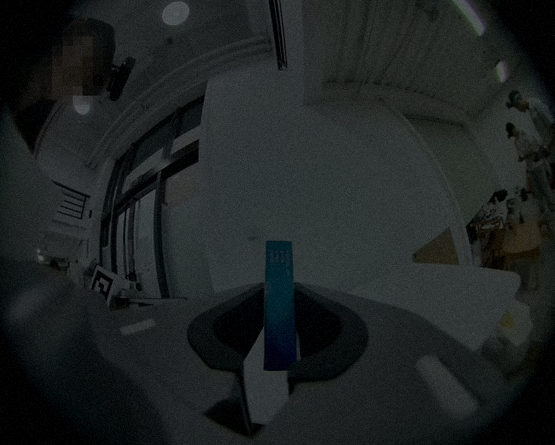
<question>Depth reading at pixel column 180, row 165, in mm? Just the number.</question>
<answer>1563</answer>
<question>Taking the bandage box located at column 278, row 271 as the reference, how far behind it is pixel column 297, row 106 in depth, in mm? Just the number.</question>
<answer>1045</answer>
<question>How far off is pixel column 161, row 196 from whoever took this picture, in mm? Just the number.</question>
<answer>1450</answer>
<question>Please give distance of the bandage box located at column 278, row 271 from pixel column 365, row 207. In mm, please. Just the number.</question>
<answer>964</answer>
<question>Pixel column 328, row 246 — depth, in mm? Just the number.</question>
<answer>803</answer>
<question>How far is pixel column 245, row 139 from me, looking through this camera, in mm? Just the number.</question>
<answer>1089</answer>
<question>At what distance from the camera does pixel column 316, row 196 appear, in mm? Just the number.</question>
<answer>888</answer>
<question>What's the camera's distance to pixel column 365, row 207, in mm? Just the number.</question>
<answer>835</answer>
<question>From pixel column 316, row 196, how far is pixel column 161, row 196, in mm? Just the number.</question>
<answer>1977</answer>
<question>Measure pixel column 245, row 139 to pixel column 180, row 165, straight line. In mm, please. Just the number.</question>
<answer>1203</answer>
